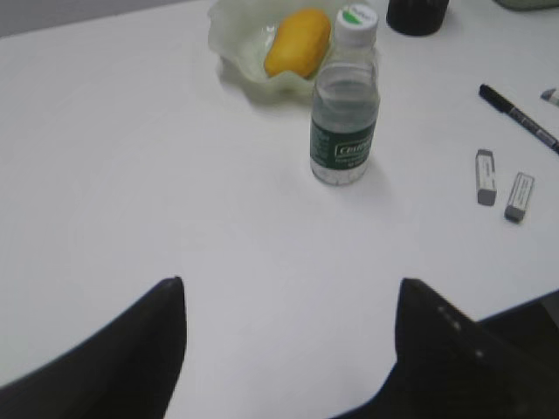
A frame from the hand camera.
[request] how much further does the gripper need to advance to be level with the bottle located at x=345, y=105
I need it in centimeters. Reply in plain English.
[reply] Counting only the direction the gripper points, the bottle located at x=345, y=105 is ahead of the jaw tips by 25.7 cm.
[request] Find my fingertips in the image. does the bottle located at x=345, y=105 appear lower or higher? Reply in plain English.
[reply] The bottle located at x=345, y=105 is higher in the image.
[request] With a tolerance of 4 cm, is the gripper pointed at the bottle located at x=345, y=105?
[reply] nope
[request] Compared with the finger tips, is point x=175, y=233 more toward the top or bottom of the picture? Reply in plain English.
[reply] Point x=175, y=233 is closer to the top edge than the finger tips.
